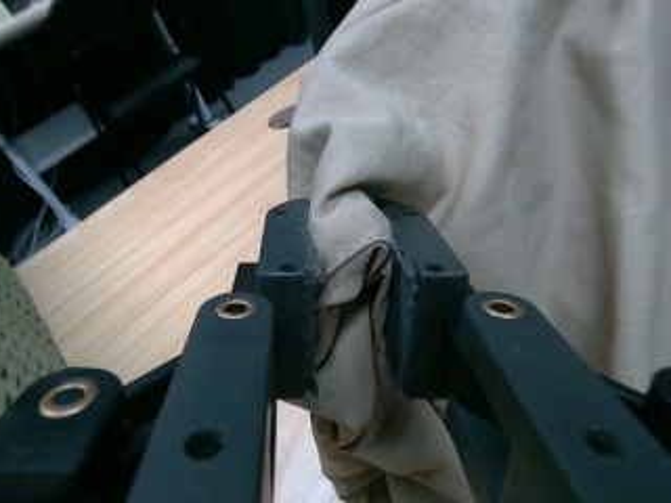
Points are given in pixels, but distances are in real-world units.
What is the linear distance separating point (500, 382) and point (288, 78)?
1.795 ft

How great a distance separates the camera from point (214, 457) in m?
0.049

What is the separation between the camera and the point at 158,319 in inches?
12.05

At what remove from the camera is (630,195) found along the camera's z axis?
14.3cm

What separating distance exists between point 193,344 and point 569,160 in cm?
13.6

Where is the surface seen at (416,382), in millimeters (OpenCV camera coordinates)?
(16, 26, 89)

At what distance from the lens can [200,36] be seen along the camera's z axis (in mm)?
1985

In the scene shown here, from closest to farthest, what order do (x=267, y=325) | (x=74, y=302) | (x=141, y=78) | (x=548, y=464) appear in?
(x=548, y=464), (x=267, y=325), (x=74, y=302), (x=141, y=78)

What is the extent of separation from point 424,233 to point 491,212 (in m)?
0.045

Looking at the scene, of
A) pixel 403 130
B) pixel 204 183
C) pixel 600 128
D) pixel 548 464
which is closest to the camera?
pixel 548 464

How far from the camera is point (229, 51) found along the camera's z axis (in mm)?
2131

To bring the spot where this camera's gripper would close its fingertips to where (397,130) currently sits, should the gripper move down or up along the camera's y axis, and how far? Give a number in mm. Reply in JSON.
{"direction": "up", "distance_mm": 34}

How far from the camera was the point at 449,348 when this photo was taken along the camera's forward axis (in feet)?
0.272

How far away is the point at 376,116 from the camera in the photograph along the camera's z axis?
123mm

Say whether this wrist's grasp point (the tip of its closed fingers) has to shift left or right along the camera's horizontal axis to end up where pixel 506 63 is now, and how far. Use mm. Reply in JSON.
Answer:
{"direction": "right", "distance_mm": 48}

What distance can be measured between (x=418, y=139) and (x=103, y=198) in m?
2.036

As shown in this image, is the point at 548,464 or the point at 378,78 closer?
the point at 548,464

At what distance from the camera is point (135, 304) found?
32.4 centimetres

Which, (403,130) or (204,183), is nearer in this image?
(403,130)

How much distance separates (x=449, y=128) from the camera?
5.52 inches

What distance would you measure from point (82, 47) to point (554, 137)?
156.5 centimetres

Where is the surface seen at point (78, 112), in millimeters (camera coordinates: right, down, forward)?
(-990, -538, 1693)

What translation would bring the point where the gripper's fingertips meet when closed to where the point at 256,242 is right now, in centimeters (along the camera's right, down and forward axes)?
(-6.3, -0.9, 22.7)

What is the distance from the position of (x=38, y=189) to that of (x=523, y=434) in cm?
202.5

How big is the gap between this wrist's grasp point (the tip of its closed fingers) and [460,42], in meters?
0.082

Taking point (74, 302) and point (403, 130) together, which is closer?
point (403, 130)

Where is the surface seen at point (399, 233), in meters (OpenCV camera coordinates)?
(0.014, -0.004, 0.099)
